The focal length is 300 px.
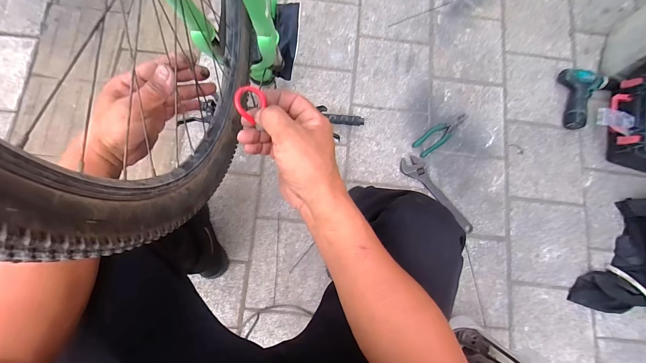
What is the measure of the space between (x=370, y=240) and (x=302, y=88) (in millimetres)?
745

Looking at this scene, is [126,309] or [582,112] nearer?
[126,309]

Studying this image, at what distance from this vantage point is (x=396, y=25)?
39.58 inches

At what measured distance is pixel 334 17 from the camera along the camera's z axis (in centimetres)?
99.9

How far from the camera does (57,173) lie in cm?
18.6

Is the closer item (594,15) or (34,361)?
(34,361)

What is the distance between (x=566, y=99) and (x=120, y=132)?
3.877 ft

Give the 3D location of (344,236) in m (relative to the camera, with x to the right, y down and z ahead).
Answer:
(0.023, 0.057, 0.311)

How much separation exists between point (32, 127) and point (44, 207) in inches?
40.53

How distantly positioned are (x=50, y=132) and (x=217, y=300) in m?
0.72

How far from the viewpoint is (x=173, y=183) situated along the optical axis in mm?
326

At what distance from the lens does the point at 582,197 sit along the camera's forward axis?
919 mm

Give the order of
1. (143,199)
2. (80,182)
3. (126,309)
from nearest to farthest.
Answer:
(80,182) → (143,199) → (126,309)

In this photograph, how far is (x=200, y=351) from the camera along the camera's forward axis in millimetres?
428

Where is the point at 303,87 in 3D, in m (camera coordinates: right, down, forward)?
(-0.062, -0.299, 0.959)

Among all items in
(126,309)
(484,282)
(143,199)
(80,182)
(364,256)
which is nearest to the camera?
(80,182)

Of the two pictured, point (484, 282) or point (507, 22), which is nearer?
point (484, 282)

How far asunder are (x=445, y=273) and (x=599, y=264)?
849 mm

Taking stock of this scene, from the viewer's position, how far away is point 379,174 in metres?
0.92

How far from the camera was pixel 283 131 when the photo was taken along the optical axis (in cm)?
29.3

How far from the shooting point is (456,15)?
1.01 m

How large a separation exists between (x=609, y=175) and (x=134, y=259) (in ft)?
4.12

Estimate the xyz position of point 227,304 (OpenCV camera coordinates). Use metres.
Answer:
(-0.270, 0.345, 0.847)
